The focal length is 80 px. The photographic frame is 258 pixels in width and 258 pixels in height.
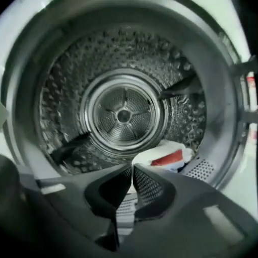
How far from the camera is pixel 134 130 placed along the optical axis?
0.482 meters

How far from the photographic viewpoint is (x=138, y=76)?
38.9 cm

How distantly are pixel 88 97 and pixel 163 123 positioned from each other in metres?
0.493

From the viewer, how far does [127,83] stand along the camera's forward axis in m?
0.411

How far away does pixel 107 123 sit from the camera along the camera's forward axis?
0.486m

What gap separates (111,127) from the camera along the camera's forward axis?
19.29 inches

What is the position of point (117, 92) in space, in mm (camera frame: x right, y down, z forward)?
(-74, -223, 437)

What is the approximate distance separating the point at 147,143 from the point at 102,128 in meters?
0.305

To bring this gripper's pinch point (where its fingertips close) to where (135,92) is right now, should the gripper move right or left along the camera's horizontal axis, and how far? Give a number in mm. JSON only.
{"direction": "right", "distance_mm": 37}

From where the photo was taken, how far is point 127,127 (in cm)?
48.4

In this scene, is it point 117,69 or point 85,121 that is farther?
point 85,121

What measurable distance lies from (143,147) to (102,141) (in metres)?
0.275

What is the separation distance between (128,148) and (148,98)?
341 mm

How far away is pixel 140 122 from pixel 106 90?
0.950ft

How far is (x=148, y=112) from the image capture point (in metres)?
0.452

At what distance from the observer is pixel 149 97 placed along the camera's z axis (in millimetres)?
429

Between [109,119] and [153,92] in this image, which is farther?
[109,119]

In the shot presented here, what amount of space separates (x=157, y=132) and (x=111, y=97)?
358 millimetres

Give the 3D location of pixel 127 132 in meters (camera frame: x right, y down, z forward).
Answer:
(-0.008, 0.024, 0.488)

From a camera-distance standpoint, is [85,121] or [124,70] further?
[85,121]

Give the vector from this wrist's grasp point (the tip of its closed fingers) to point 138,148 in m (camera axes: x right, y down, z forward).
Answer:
(0.060, 0.080, 0.374)

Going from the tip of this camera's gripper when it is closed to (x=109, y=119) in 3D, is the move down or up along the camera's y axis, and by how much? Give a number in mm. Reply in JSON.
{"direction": "up", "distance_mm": 109}

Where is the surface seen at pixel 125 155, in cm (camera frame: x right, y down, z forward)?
(-2.6, 17.3, 48.4)

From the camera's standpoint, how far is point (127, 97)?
44.4 cm

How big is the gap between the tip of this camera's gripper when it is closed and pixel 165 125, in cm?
39.5
